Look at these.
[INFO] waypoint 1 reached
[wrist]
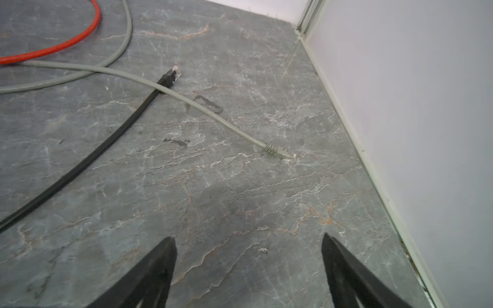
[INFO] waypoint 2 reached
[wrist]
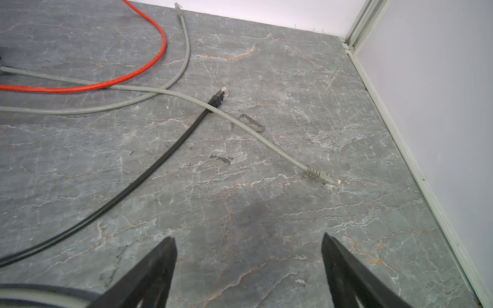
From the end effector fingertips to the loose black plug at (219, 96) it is 19.6 cm.
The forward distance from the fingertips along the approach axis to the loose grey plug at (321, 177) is 10.8 cm.
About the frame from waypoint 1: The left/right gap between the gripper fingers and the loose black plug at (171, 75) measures 9.9 cm to the left.
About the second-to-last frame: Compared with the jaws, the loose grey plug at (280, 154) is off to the right.
